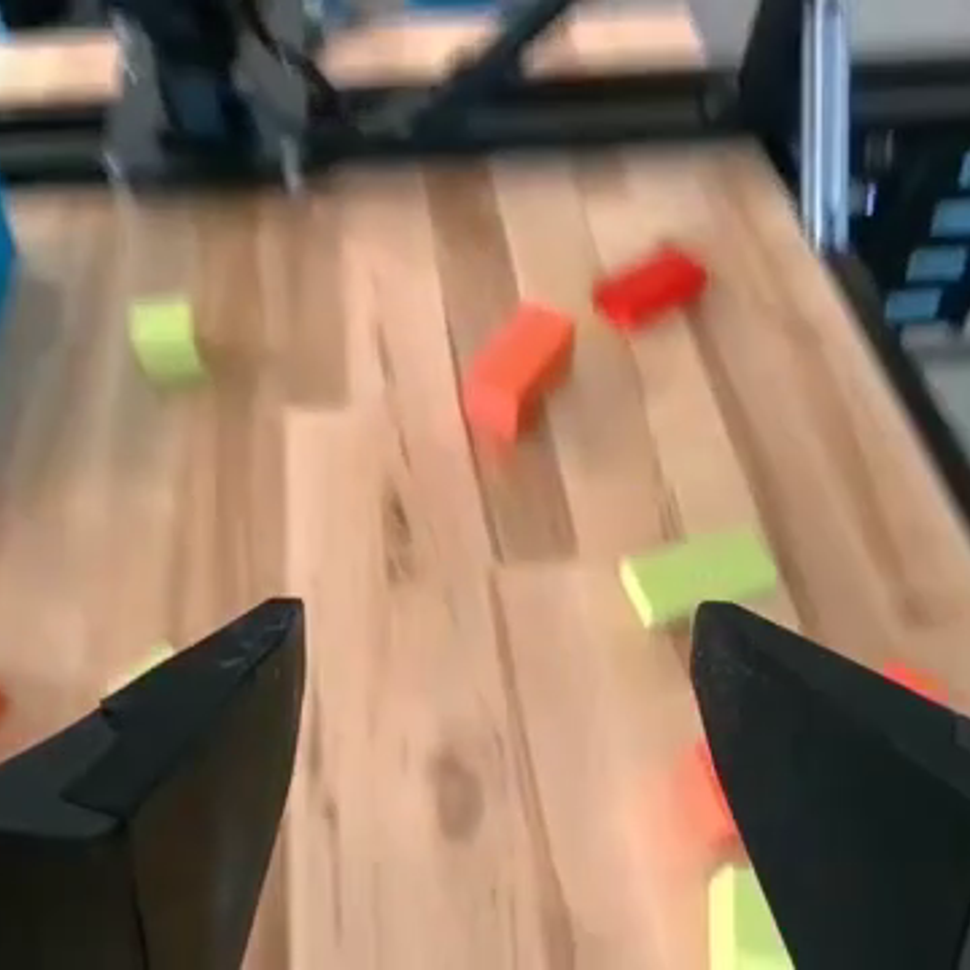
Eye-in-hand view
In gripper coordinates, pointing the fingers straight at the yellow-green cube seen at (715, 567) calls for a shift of 10.8 centimeters right and 10.2 centimeters down.
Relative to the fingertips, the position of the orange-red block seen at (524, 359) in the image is higher.
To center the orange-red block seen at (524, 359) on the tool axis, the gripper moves 3.1 centimeters right and 2.9 centimeters down.
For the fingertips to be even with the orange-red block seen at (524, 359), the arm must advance 32.5 centimeters.
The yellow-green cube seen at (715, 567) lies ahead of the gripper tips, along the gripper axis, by 24.5 centimeters.
